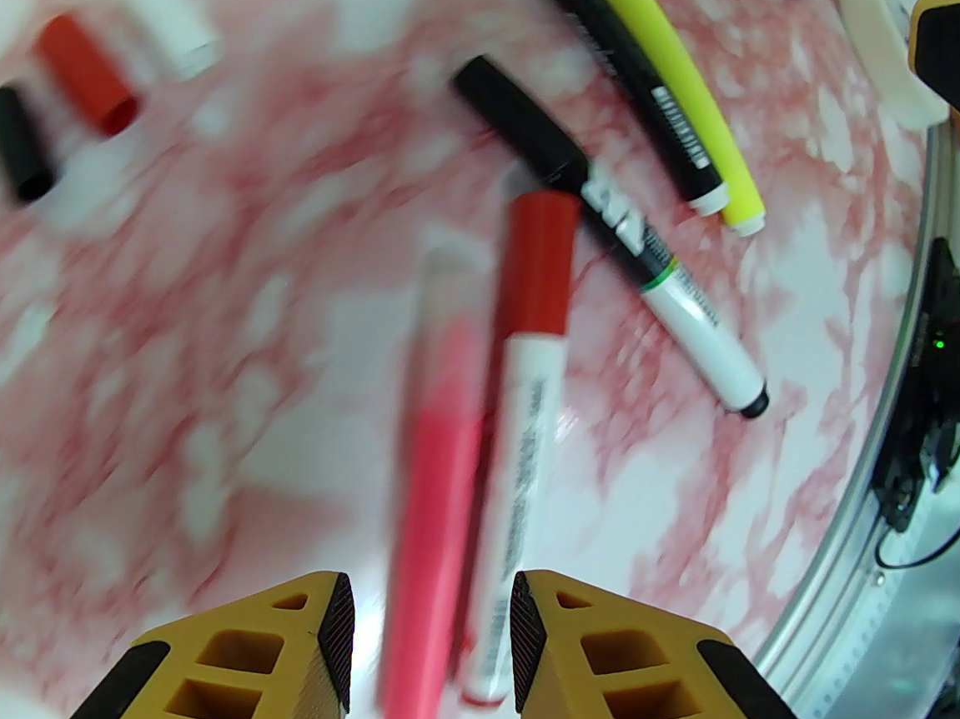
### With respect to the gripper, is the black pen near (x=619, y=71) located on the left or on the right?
I'm going with right.

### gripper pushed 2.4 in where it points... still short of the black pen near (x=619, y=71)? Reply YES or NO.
YES.

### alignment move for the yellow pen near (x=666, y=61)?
You'd go 3.6 in to the right and 3.3 in up.

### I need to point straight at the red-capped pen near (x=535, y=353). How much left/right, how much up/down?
Translate 1.3 in to the right and 0.5 in up.

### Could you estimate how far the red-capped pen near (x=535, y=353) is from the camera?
I'd estimate 5.4 in.

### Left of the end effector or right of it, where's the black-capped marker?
Right, judging by the image.

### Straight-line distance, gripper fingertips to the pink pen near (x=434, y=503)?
1.5 in.

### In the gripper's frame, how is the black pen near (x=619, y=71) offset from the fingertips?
The fingertips will meet the black pen near (x=619, y=71) after a gripper-frame move of 2.8 in to the right, 3.1 in up and 4.6 in forward.

